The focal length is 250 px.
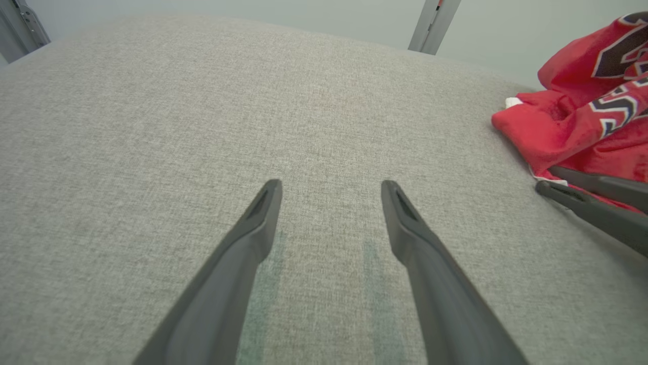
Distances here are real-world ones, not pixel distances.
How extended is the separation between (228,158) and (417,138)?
0.14 meters

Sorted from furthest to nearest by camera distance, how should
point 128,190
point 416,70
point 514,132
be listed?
point 416,70 → point 514,132 → point 128,190

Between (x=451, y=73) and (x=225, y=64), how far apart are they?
0.822 feet

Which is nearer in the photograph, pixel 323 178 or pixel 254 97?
pixel 323 178

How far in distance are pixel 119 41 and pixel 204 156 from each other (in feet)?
0.66

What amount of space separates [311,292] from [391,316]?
0.04 meters

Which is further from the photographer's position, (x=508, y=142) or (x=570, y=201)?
(x=508, y=142)

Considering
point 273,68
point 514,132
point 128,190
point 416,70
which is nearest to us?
point 128,190

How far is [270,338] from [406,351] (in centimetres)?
5.9

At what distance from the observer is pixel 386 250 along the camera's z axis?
13.1 cm

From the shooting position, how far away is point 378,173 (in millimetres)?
162

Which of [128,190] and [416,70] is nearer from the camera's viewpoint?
[128,190]

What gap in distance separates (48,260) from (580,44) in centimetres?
39.3

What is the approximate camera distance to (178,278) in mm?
109

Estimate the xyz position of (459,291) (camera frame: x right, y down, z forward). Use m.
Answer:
(0.034, 0.029, 0.061)

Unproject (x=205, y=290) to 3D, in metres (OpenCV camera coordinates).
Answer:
(-0.030, 0.029, 0.062)

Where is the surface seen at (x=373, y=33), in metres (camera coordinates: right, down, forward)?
(0.121, -0.340, 0.589)

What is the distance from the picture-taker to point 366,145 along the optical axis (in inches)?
6.97

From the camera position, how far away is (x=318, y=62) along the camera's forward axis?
25.0 cm

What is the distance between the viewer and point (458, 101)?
24.1cm

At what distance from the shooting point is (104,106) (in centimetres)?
16.8

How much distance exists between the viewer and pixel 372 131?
188 mm

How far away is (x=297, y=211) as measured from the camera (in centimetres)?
13.7
